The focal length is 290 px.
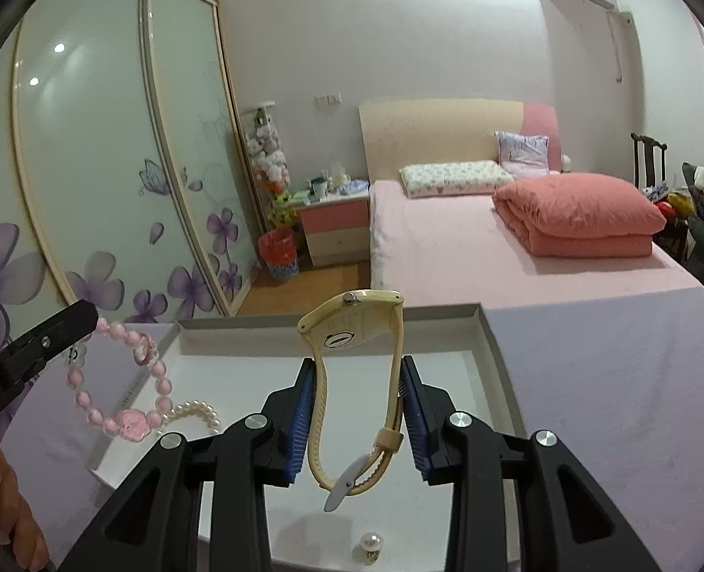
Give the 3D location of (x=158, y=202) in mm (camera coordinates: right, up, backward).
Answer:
(-909, 396, -1106)

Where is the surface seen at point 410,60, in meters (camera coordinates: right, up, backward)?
(0.384, 1.525, -1.503)

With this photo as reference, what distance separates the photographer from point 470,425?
7.2 centimetres

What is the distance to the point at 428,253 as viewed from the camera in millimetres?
1033

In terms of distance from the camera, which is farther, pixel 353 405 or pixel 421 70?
pixel 421 70

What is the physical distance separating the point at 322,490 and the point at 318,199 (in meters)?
1.797

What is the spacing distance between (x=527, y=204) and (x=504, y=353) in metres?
0.916

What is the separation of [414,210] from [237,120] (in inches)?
56.84

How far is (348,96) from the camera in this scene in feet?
5.516

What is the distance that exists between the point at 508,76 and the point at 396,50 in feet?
2.675

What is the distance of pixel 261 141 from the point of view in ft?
5.551

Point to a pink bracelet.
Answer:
(122, 387)

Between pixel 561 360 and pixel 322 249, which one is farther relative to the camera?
pixel 322 249

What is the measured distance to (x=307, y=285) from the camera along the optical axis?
72.15 inches

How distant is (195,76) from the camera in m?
1.237

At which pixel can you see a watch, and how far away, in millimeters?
[354,326], 121 millimeters

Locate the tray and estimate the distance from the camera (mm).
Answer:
[493, 358], 192 mm

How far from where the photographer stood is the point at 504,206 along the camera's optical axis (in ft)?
3.818

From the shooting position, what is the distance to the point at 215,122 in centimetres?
153.3

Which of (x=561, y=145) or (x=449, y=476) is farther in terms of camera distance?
(x=561, y=145)
